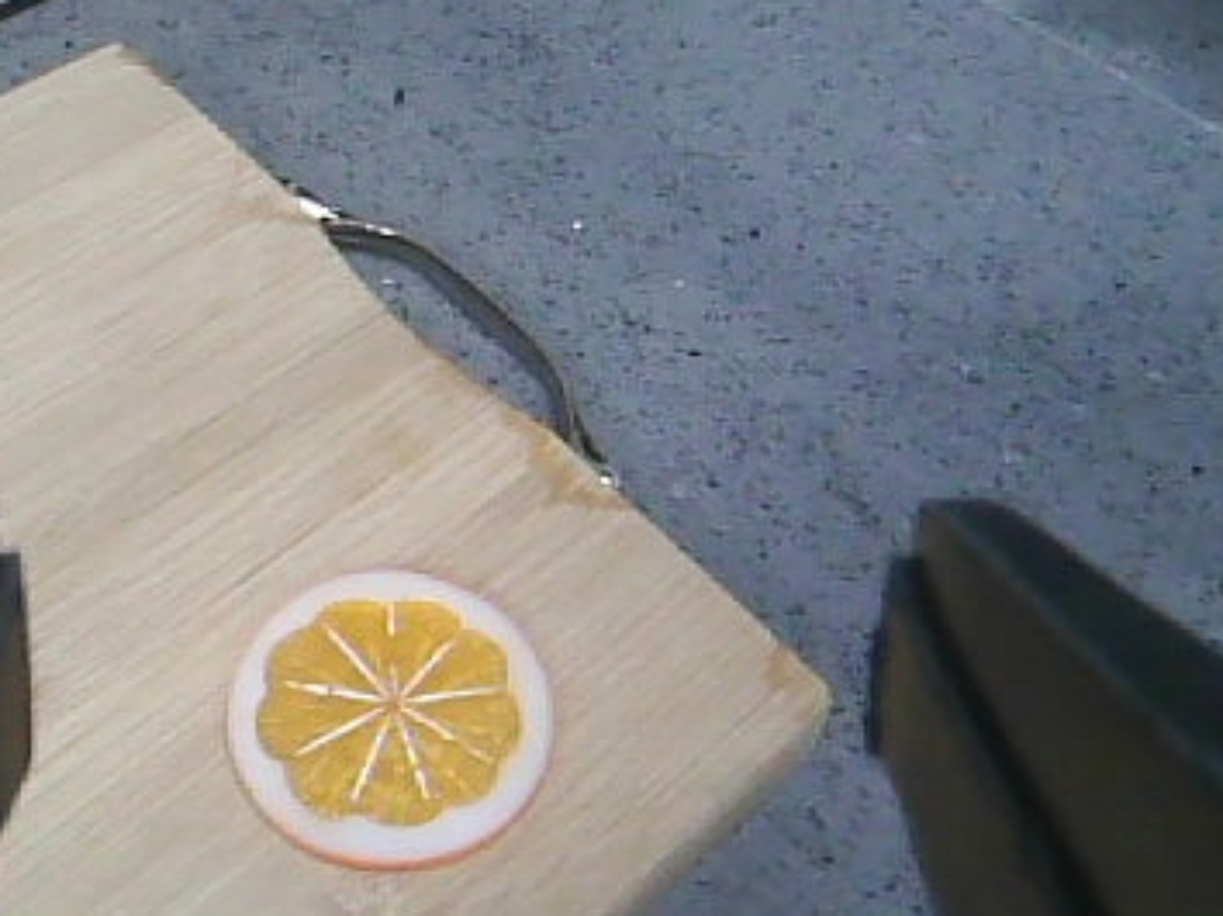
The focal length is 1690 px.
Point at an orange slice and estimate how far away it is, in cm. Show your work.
Location: (388, 696)
Edge pixels: (229, 718), (551, 718)
Size in pixels = 551 - 229 = 322 px
True size ≈ 5.8 cm
Distance = focal length * true size / size in pixels = 1690 * 5.8 / 322 = 30.4 cm
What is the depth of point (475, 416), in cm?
35.8
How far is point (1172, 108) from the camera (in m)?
0.459
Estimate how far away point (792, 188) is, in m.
0.432
